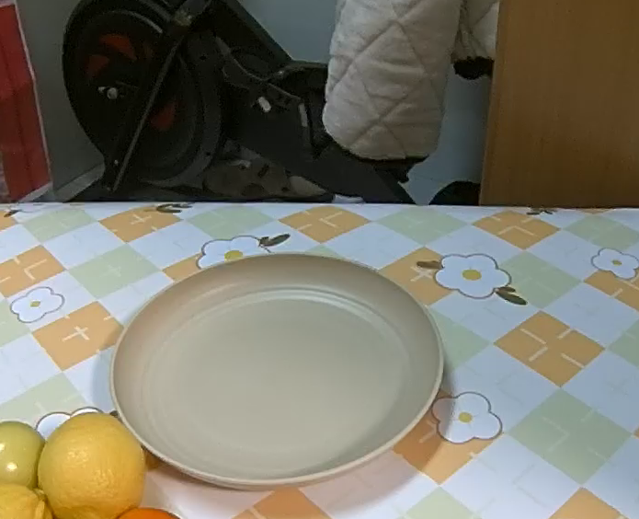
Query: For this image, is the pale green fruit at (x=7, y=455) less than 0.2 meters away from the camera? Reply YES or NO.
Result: NO
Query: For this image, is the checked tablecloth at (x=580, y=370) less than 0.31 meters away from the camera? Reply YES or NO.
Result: NO
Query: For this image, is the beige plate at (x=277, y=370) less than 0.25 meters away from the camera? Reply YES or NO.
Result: NO
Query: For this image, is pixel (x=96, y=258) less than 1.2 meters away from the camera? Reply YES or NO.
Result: YES
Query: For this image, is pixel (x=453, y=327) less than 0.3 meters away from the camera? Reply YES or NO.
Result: NO
